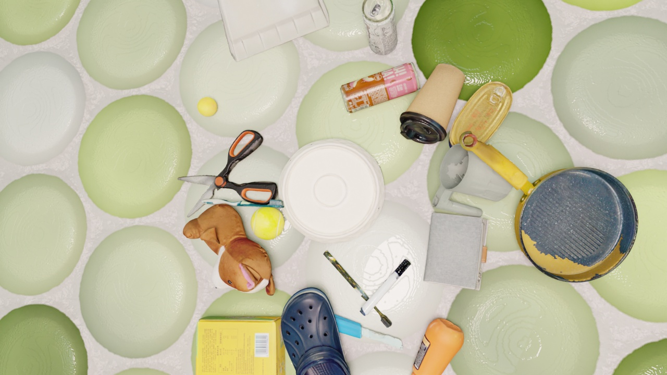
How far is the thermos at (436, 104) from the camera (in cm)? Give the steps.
Edge pixels: (444, 63), (417, 142)
Physical size across the view ≈ 15.5 cm
Apparent size = √((444 − 417)² + (142 − 63)²) = 83 px
Focal length ≈ 480 px
Distance = focal length × physical size ÷ apparent size = 480 × 15.5 ÷ 83 = 89.6 cm
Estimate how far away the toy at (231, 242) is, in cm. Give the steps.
Edge pixels: (203, 211), (271, 295)
Physical size across the view ≈ 20.1 cm
Apparent size = √((271 − 203)² + (295 − 211)²) = 108 px
Distance = focal length × physical size ÷ apparent size = 480 × 20.1 ÷ 108 = 89.3 cm
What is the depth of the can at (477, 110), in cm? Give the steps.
Edge pixels: (497, 81), (451, 146)
Physical size across the view ≈ 14.8 cm
Apparent size = √((497 − 451)² + (146 − 81)²) = 80 px
Distance = focal length × physical size ÷ apparent size = 480 × 14.8 ÷ 80 = 88.8 cm
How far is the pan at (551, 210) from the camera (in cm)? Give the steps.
Edge pixels: (461, 146), (632, 197)
Physical size across the view ≈ 29.8 cm
Apparent size = √((632 − 461)² + (197 − 146)²) = 178 px
Distance = focal length × physical size ÷ apparent size = 480 × 29.8 ÷ 178 = 80.4 cm
